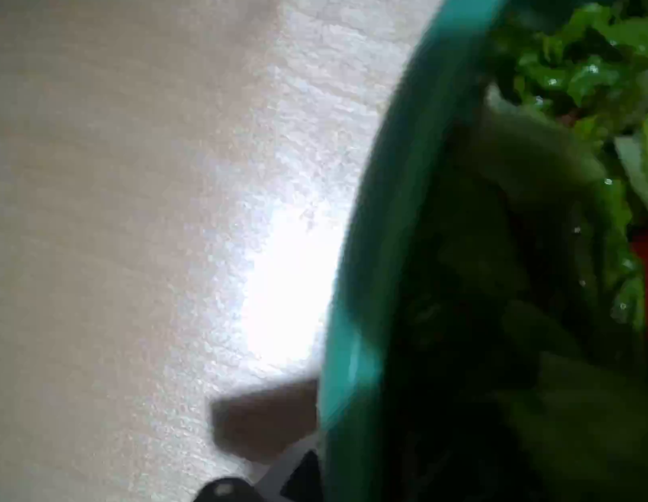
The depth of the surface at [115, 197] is 0.135 metres.
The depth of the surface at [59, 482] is 0.138 metres.
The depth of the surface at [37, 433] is 0.139 metres.
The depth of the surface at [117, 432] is 0.134 metres.
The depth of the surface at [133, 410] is 0.133 metres.
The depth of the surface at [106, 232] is 0.135 metres.
